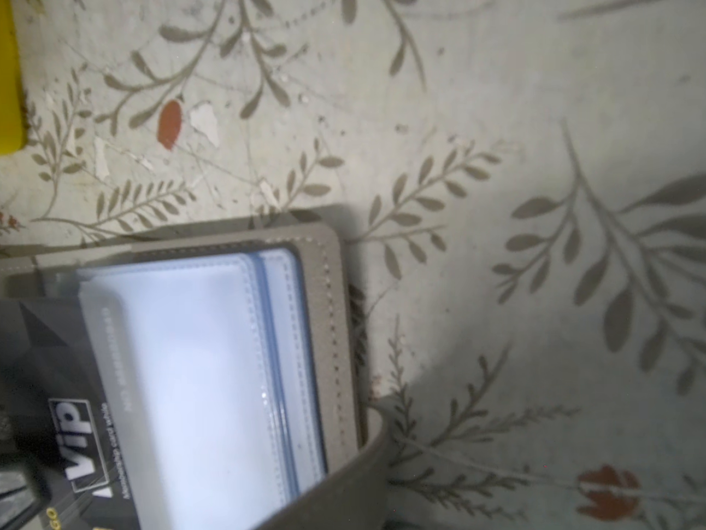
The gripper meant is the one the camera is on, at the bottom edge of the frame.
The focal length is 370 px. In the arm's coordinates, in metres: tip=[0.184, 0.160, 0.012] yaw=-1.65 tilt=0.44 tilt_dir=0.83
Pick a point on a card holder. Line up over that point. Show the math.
Card holder: at (331, 316)
Where the gripper would land: (352, 516)
Offset right in the image ≈ -0.003 m
Offset up in the image ≈ 0.053 m
Image right, in the arm's axes = (cos(yaw), sin(yaw)) = (cos(-1.65), sin(-1.65)) = (-0.079, -0.997)
Image up, in the arm's axes = (-sin(yaw), cos(yaw)) = (0.997, -0.079)
Move = offset right × image right + offset up × image up = -0.003 × (-0.079, -0.997) + 0.053 × (0.997, -0.079) = (0.053, -0.001) m
Goal = tip + move = (0.184, 0.160) + (0.053, -0.001) = (0.237, 0.159) m
Length of the move = √(0.053² + (-0.001)²) = 0.053 m
Lined up before the move (within 0.02 m)? 0.053 ≥ 0.02, so no
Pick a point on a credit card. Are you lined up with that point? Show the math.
Credit card: at (70, 431)
Where the gripper would land: (352, 516)
Offset right in the image ≈ -0.083 m
Offset up in the image ≈ 0.017 m
Image right, in the arm's axes = (cos(yaw), sin(yaw)) = (cos(-1.65), sin(-1.65)) = (-0.079, -0.997)
Image up, in the arm's axes = (-sin(yaw), cos(yaw)) = (0.997, -0.079)
Move = offset right × image right + offset up × image up = -0.083 × (-0.079, -0.997) + 0.017 × (0.997, -0.079) = (0.024, 0.081) m
Goal = tip + move = (0.184, 0.160) + (0.024, 0.081) = (0.208, 0.241) m
Length of the move = √(0.024² + 0.081²) = 0.084 m
Lined up (within 0.02 m)? 0.084 ≥ 0.02, so no
